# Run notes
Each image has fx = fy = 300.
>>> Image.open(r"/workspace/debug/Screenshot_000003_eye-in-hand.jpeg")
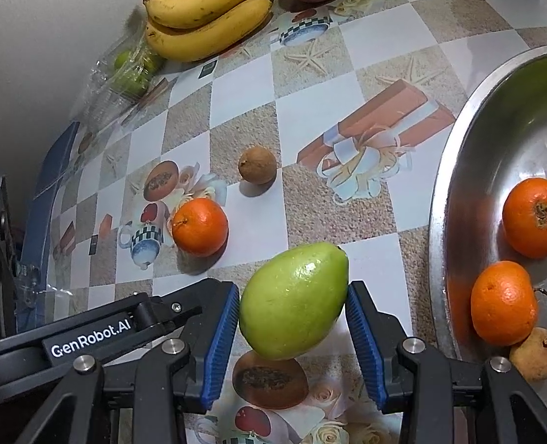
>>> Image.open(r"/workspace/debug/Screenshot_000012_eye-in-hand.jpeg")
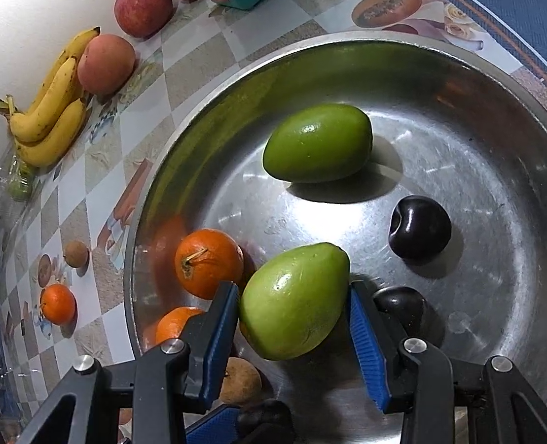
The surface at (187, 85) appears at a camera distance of 22.4 cm.
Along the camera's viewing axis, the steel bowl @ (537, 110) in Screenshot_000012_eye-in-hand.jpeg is 8.1 cm out.
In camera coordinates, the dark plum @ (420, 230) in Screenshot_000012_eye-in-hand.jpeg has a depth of 10.8 cm.
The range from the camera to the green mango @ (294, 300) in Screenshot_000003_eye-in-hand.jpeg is 10.5 cm.
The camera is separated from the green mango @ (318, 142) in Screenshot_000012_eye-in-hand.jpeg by 12.5 cm.
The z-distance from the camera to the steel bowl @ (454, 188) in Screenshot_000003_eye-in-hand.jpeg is 11.5 cm.
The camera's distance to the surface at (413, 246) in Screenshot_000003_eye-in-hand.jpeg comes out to 14.6 cm.
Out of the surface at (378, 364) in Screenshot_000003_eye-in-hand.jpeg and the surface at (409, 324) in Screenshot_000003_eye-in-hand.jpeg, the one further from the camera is the surface at (409, 324) in Screenshot_000003_eye-in-hand.jpeg.
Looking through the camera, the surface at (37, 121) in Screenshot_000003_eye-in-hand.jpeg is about 53.3 cm away.
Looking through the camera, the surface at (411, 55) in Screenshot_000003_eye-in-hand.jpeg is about 17.3 cm away.
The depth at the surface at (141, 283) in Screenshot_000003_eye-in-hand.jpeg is 25.3 cm.
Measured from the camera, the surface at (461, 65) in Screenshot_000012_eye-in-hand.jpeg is 10.1 cm away.
